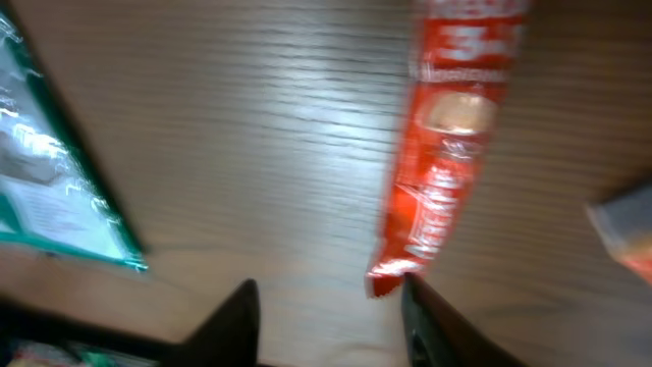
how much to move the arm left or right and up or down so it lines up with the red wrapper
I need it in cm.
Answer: 3.7 cm to the right, 7.2 cm up.
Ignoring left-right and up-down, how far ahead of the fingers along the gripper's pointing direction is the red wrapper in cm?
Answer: 1.8 cm.
